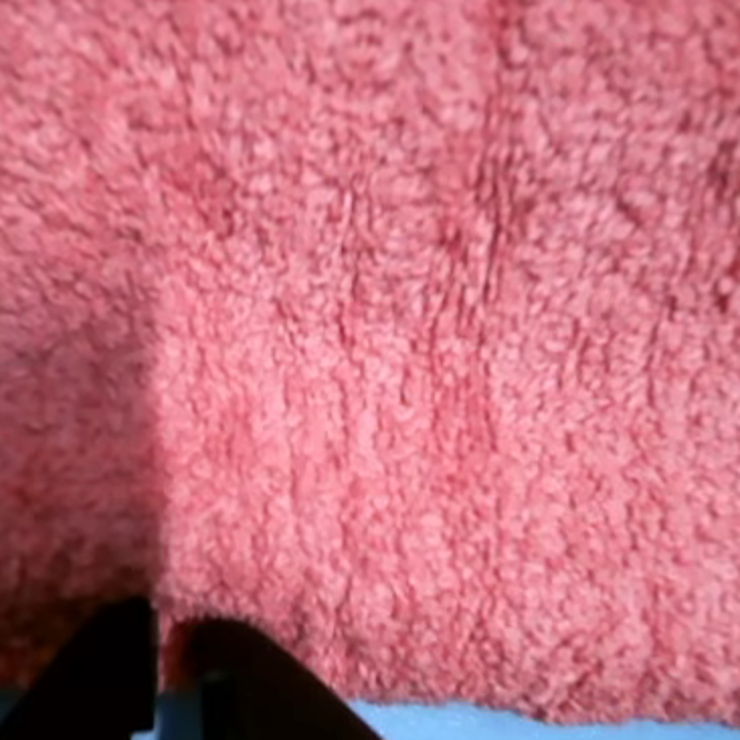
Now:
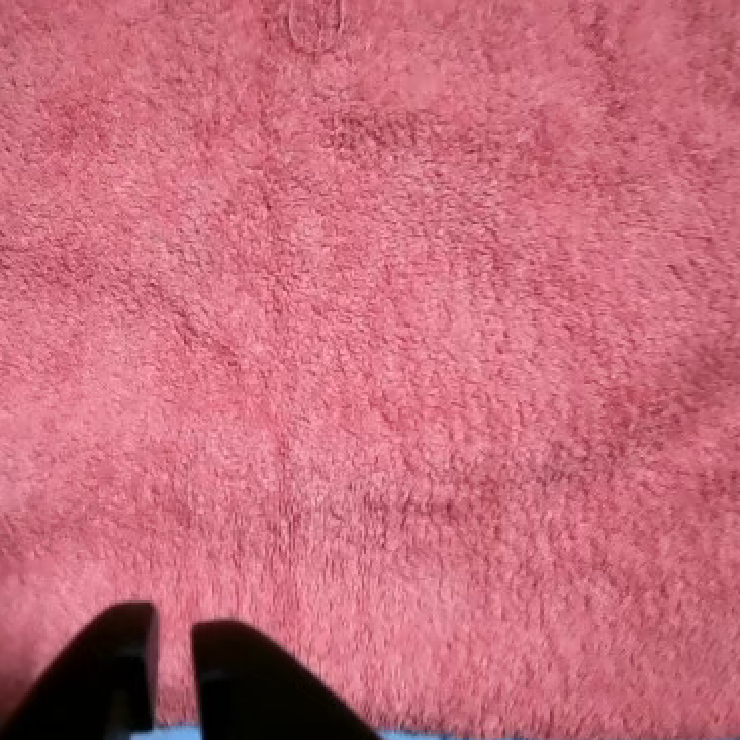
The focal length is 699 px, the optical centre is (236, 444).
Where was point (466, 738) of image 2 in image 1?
out of view
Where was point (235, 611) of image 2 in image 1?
[336, 452]
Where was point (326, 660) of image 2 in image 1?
[550, 571]
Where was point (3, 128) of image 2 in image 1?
out of view
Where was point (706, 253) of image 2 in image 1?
out of view
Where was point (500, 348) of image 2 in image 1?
out of view
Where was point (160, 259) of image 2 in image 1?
out of view
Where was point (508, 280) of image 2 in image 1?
out of view
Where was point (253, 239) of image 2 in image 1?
out of view
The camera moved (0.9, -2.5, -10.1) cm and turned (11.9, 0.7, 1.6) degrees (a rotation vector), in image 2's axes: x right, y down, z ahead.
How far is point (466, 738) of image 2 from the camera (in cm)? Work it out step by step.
Match in image 1: out of view, so can't triangulate
Depth ≈ 17.0 cm
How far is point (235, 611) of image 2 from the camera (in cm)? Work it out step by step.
Match in image 1: (336, 452)
Lens distortion: small
Without the rotation = (336, 452) rotated by (-11.9, -0.7, -1.6) degrees = (332, 597)
Parallax in x = 332 - 235 = 97 px
Pixels from centre = 332 - 236 = 96 px
Depth = (focal length * move right - pixels from centre * move ahead) / parallax = (699 * 0.9 - 96 * (-10.1)) / 97 = (629.1 - (-969.6)) / 97 = 1598.7 / 97 = 16.5 cm
